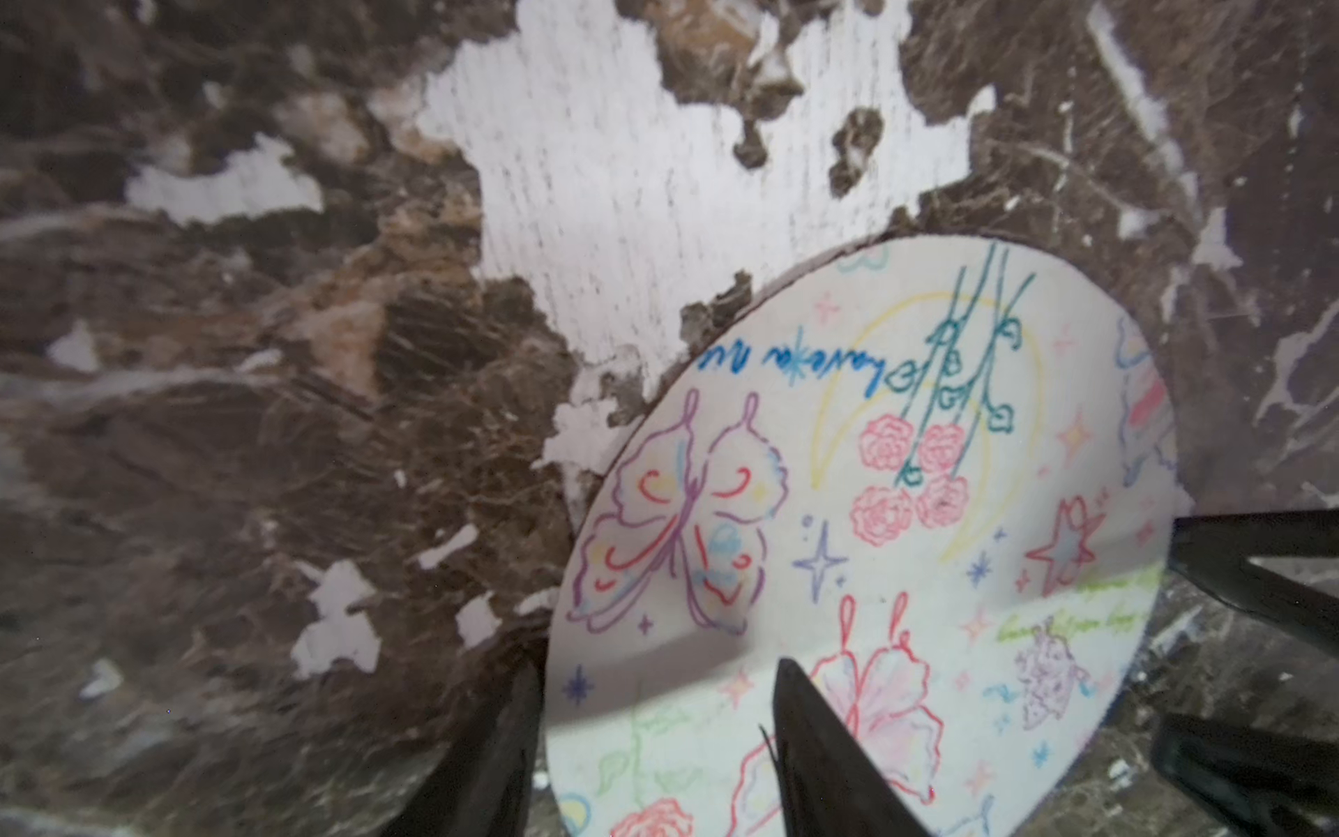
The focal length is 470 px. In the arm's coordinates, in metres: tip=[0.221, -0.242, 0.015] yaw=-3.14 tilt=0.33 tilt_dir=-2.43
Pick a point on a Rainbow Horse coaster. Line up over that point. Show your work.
Rainbow Horse coaster: pixel (886, 501)
Where the gripper would land: (649, 659)
Gap right in the picture ≈ 0.054 m
Gap up in the picture ≈ 0.029 m
Picture right, in the arm's axes = (cos(yaw), sin(yaw)) = (cos(-3.14), sin(-3.14)) = (-1.000, -0.002)
Picture up, in the arm's axes = (-sin(yaw), cos(yaw)) = (0.002, -1.000)
Move = gap right × picture right + gap up × picture up = 0.054 × (-1.000, -0.002) + 0.029 × (0.002, -1.000) = (-0.054, -0.029) m
Target = tip + move = (0.221, -0.242) + (-0.054, -0.029) = (0.167, -0.271) m
Distance to move = √((-0.054)² + (-0.029)²) = 0.061 m
Lined up already (within 0.02 m)? 0.061 ≥ 0.02, so no
